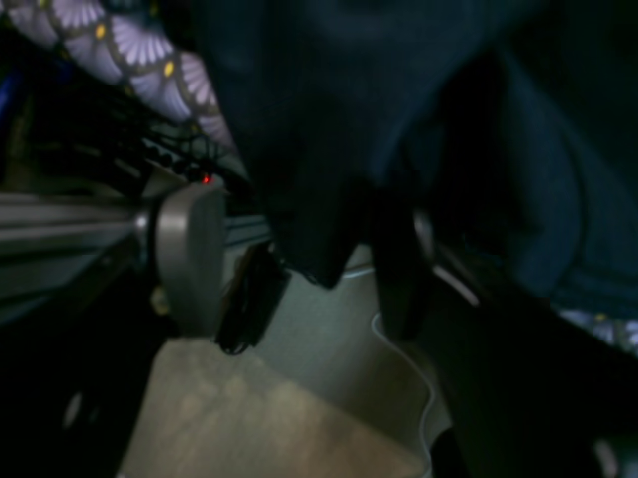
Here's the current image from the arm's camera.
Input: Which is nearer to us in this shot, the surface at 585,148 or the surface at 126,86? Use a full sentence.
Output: Between the surface at 585,148 and the surface at 126,86, the lens is nearest to the surface at 585,148.
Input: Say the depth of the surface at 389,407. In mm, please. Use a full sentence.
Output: Relative to the camera, the surface at 389,407 sits at a depth of 909 mm.
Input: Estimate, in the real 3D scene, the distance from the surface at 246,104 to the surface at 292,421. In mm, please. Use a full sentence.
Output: The segment joining the surface at 246,104 and the surface at 292,421 has a length of 979 mm.
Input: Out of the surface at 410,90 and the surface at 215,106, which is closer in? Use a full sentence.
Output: Looking at the surface at 410,90 and the surface at 215,106, what sits nearer the lens is the surface at 410,90.
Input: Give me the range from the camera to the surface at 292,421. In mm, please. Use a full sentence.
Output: The range from the camera to the surface at 292,421 is 949 mm.
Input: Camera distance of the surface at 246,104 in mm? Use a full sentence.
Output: Measured from the camera, the surface at 246,104 is 122 mm away.
